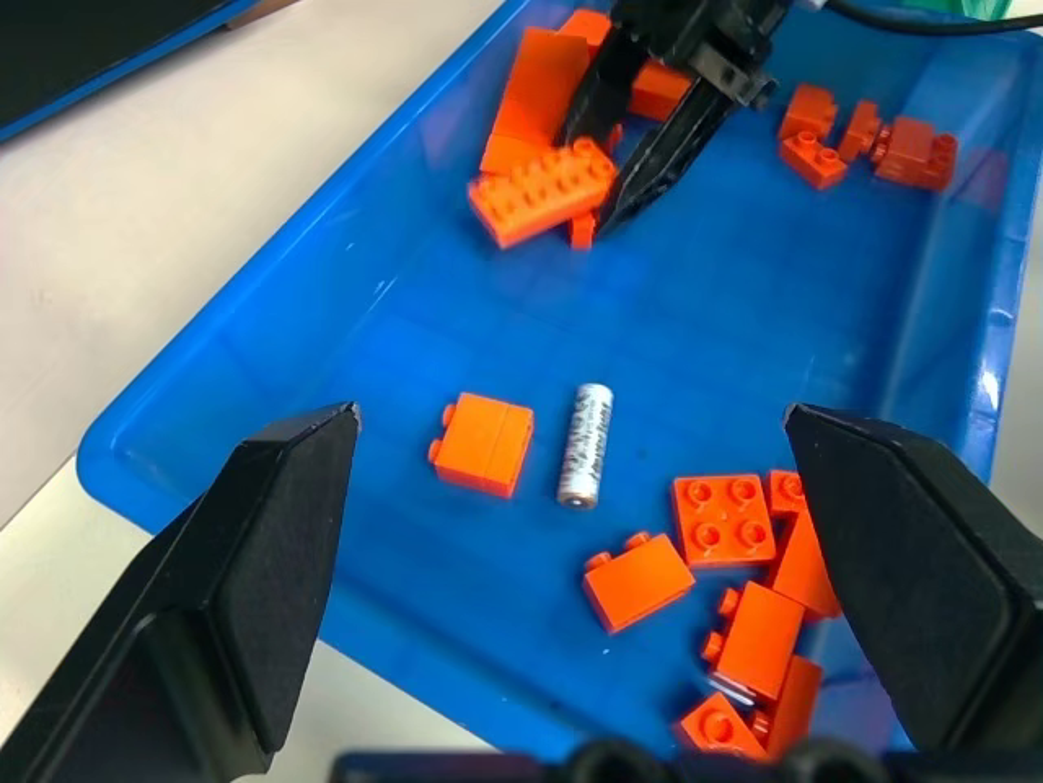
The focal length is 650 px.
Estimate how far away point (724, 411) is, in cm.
24.2
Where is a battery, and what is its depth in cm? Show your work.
Position in the image: (582, 444)
Edges: (567, 442), (605, 448)
Apparent size = sqrt((605 - 567)**2 + (448 - 442)**2) = 38 px
Real size ~ 1.4 cm
Depth = focal length * real size / apparent size = 650 * 1.4 / 38 = 23.9 cm
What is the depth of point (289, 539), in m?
0.074
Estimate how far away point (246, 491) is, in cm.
7.0
